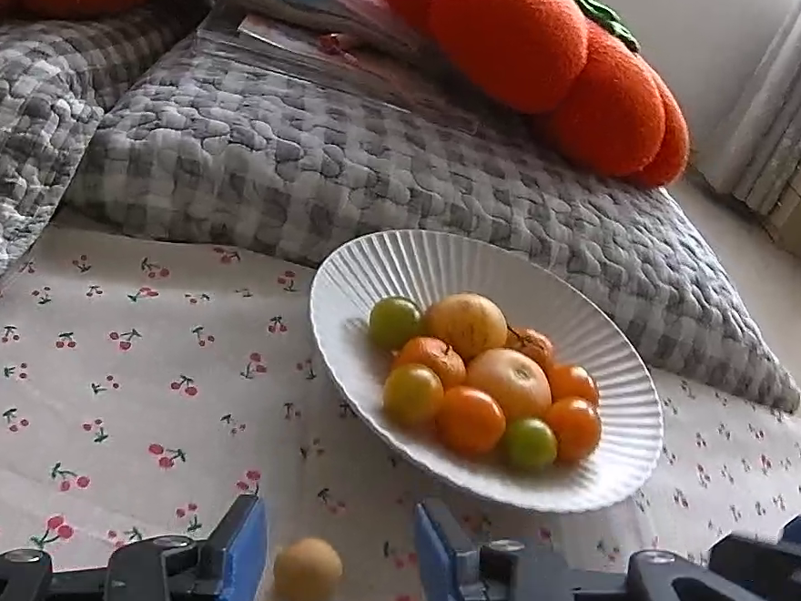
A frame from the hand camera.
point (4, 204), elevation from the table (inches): 1.4
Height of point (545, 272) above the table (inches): 1.7
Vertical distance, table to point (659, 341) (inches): 0.8
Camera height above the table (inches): 10.0
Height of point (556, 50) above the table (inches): 6.2
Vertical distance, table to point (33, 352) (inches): 0.0
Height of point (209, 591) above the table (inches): 6.2
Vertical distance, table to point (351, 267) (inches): 1.4
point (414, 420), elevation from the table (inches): 1.5
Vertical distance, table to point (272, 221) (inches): 0.9
